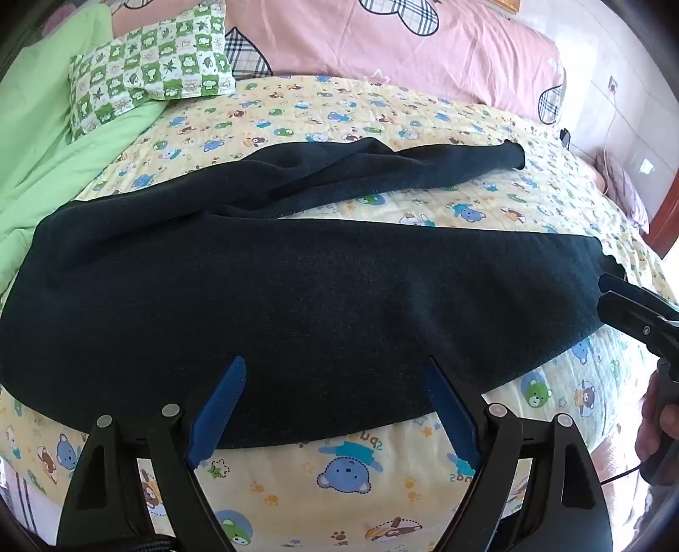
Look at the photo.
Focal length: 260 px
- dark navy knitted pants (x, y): (x=297, y=289)
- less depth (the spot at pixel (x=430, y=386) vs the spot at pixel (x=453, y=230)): the spot at pixel (x=430, y=386)
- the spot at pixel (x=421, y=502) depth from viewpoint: 103 mm
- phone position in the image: not visible
